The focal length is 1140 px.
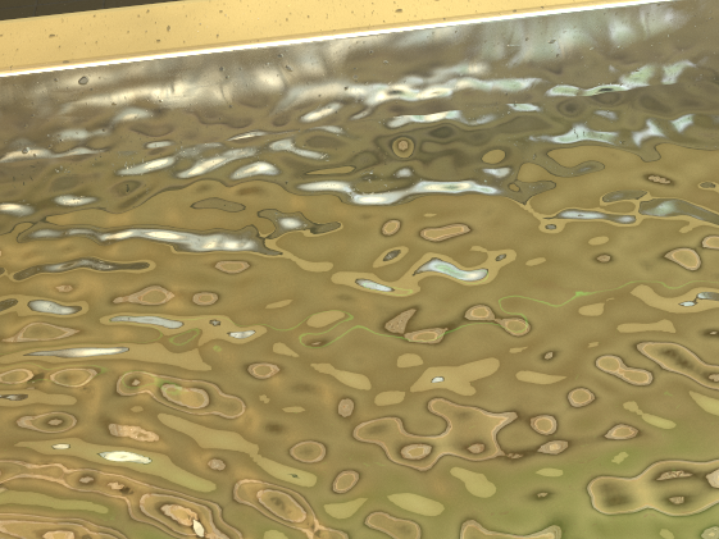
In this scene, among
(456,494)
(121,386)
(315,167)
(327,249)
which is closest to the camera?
(456,494)

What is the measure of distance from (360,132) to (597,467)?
1.53ft

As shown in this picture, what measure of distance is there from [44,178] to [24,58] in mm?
126

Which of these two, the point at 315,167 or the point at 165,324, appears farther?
the point at 315,167

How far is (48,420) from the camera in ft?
3.18

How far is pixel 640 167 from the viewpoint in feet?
3.65

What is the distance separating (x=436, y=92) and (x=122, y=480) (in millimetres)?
515

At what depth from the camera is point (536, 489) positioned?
876 millimetres

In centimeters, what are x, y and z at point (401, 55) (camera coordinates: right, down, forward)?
(4, -22, 115)

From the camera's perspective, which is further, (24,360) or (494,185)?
(494,185)

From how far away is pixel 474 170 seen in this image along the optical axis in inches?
44.7

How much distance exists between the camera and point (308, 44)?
113 cm

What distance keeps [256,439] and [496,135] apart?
0.43 m

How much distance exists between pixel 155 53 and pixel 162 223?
17 cm

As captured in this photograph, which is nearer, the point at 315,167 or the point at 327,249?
the point at 327,249

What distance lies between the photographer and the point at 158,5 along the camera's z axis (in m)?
1.18

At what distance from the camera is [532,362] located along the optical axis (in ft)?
3.16

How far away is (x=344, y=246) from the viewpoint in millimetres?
1078

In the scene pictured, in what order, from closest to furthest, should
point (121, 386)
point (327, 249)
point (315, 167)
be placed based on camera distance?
point (121, 386) < point (327, 249) < point (315, 167)

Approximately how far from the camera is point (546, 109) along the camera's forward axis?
119 centimetres

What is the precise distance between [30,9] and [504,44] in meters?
1.74

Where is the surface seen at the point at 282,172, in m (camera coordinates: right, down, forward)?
(-0.08, -0.10, 1.16)

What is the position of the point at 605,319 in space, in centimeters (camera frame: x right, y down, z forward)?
(21, 4, 98)
